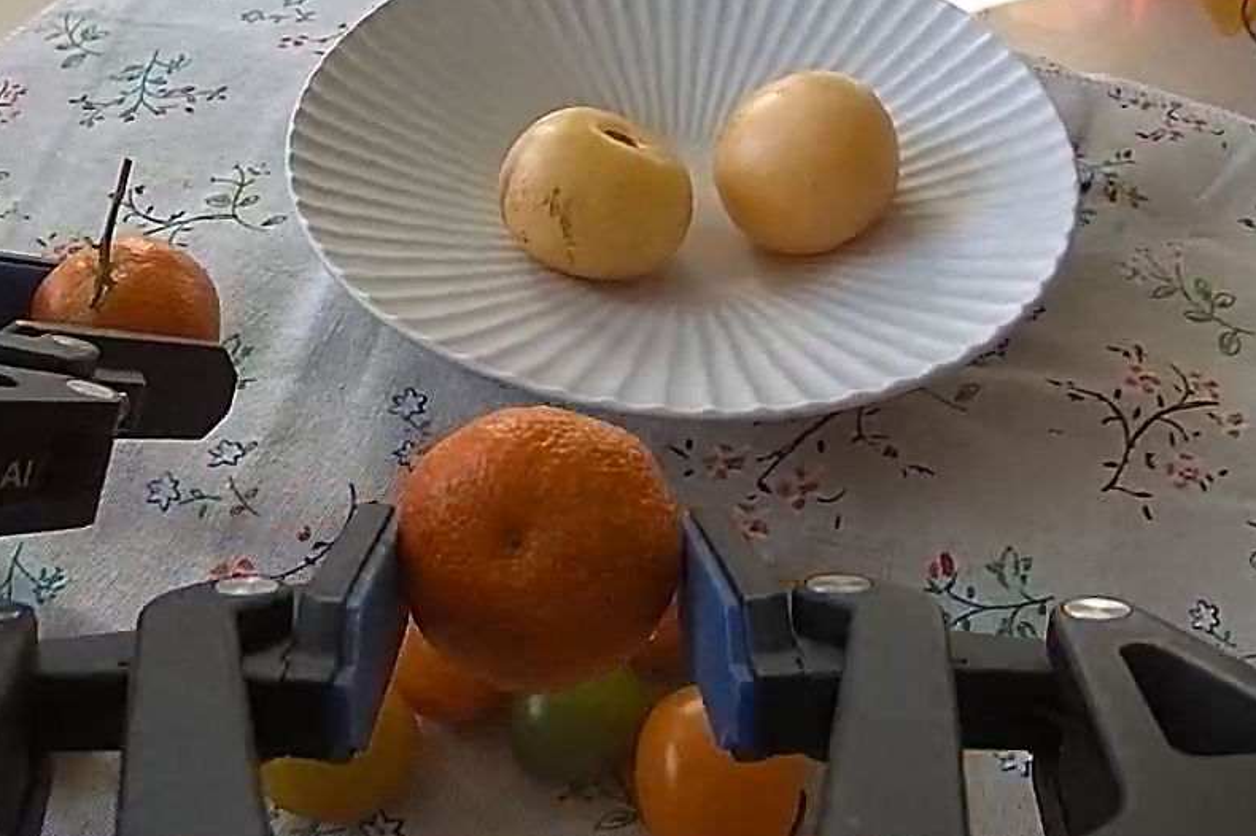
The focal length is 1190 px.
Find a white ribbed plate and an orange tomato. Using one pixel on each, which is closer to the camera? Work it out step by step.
White ribbed plate: at (651, 24), depth ≈ 37.3 cm
Orange tomato: at (705, 806), depth ≈ 19.2 cm
Compare the depths: 19.2 < 37.3
Closer: orange tomato
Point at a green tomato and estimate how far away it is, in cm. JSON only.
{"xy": [581, 735], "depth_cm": 21.0}
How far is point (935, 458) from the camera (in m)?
0.26
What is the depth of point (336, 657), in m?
0.10
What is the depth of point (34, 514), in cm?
14.0
